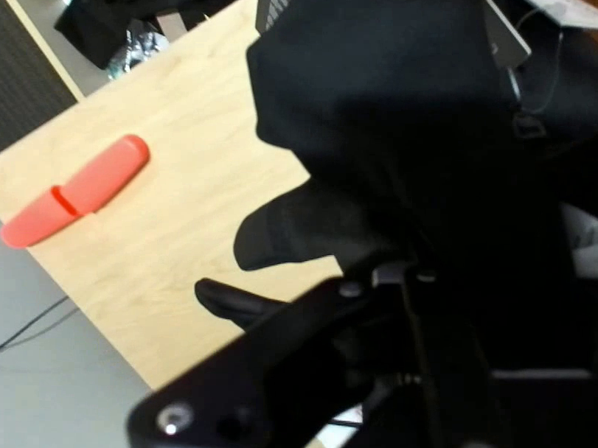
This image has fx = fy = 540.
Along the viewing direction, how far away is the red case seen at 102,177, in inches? 22.7 in.
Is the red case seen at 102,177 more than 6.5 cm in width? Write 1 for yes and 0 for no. 0
